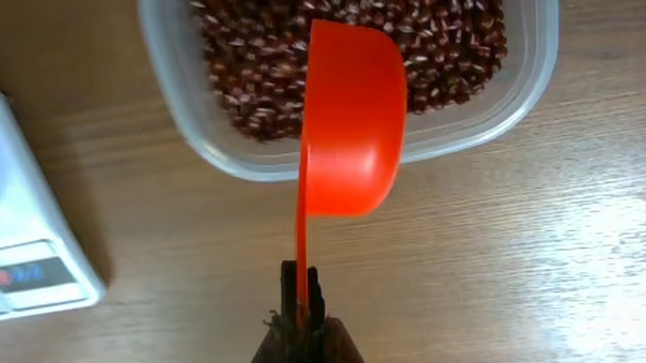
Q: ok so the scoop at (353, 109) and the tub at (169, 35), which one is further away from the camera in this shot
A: Out of the scoop at (353, 109) and the tub at (169, 35), the one further from the camera is the tub.
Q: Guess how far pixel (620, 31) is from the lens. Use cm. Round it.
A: Pixel (620, 31) has a depth from the camera of 24 cm.
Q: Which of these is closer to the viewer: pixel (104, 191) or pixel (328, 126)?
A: Out of pixel (104, 191) and pixel (328, 126), closest to the camera is pixel (328, 126).
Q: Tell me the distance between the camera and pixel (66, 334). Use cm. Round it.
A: From the look of it, pixel (66, 334) is 37 cm from the camera.
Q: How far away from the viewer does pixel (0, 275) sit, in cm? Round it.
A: Pixel (0, 275) is at a depth of 33 cm.
